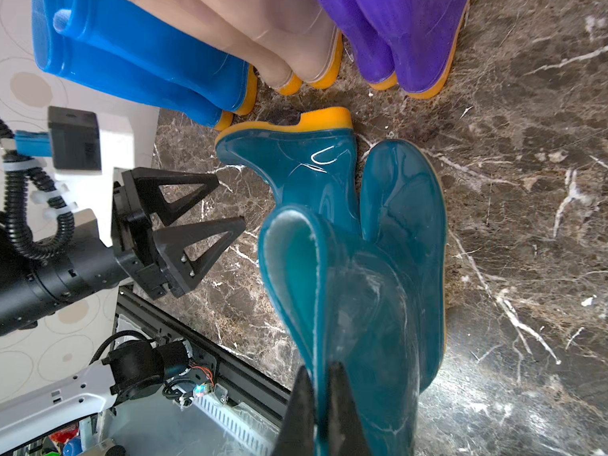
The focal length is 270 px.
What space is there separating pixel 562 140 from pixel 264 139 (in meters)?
0.373

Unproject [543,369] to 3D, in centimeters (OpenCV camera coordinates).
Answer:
(26.4, 14.6, 27.8)

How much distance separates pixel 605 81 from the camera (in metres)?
0.260

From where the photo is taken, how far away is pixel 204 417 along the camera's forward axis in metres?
0.558

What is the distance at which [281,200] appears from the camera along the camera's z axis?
416 mm

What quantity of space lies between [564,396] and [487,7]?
433 millimetres

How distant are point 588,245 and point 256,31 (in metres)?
0.423

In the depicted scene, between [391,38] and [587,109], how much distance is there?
0.231 m

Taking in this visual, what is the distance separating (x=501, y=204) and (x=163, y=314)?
2.287ft

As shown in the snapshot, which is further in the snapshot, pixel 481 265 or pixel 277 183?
pixel 277 183

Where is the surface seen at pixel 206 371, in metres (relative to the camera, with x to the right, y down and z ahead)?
(-0.189, 0.263, 0.542)

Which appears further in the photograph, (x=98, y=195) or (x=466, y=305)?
(x=466, y=305)

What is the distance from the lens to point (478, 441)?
1.010 ft

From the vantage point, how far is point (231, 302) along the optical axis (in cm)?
53.6

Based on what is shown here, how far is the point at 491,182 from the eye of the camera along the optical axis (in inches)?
12.27

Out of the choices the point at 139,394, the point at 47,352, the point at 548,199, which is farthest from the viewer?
the point at 47,352

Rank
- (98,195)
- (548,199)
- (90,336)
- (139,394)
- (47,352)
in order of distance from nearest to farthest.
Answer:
(98,195) < (548,199) < (139,394) < (47,352) < (90,336)

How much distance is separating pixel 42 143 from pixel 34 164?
0.053 ft

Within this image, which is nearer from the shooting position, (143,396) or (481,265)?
(481,265)

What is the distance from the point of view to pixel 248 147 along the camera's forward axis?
421 mm

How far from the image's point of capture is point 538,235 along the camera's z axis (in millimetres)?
285

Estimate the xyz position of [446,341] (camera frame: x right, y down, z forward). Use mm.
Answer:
(183, 136, 331)

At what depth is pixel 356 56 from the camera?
338mm
